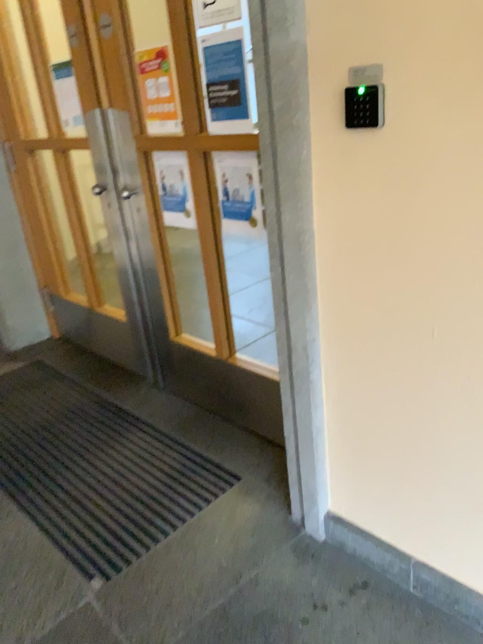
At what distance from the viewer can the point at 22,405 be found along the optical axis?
275 centimetres

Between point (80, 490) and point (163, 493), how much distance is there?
0.34 metres

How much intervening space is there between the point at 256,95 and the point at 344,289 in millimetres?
536

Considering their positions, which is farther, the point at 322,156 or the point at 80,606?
the point at 80,606

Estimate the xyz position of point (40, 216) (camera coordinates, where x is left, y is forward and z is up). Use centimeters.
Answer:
(118, 317, 58)

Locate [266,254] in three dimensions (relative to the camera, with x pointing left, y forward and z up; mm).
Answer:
(-72, 1480, 168)

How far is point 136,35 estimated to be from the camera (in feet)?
6.67

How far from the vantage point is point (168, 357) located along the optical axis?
2678 mm

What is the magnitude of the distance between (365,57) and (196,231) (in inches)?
43.5

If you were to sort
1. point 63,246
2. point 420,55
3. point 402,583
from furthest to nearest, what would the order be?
point 63,246 > point 402,583 > point 420,55

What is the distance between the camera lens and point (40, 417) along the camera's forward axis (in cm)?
262

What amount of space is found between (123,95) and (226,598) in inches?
72.6

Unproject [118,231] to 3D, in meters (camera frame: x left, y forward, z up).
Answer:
(0.55, 2.44, 0.38)

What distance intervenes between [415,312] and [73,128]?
231 cm

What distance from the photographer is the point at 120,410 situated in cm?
260

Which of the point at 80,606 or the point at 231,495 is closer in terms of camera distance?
the point at 80,606

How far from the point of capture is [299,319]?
1499 millimetres

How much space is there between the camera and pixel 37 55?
2.51 meters

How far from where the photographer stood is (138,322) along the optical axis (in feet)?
8.63

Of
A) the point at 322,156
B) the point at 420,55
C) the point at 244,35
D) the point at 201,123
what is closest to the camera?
the point at 420,55

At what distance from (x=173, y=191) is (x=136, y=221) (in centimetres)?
32

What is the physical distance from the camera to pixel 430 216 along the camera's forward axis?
3.73 ft

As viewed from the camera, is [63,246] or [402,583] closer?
[402,583]
